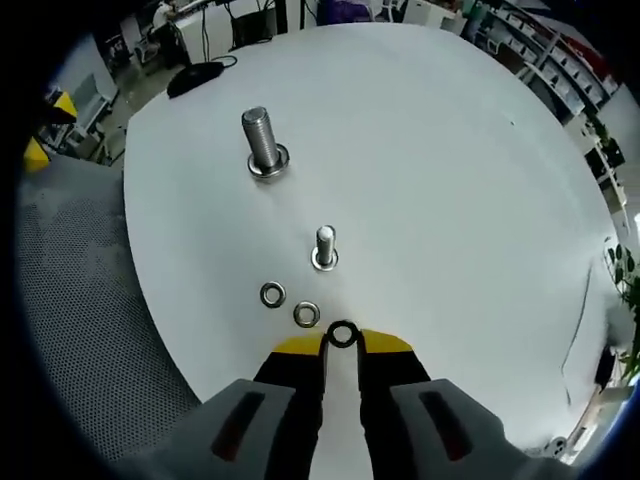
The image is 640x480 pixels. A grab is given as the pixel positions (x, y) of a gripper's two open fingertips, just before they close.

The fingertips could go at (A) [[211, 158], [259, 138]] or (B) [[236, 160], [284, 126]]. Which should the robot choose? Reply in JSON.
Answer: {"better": "B", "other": "finger_hits_object"}

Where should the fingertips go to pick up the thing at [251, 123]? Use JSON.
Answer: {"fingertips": [[237, 154], [288, 135]]}

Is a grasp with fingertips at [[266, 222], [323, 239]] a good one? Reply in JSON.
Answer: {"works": false, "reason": "finger_hits_object"}

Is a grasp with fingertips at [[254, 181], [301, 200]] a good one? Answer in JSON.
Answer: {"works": false, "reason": "misses"}

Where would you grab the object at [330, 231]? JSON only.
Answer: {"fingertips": [[305, 288], [340, 211]]}

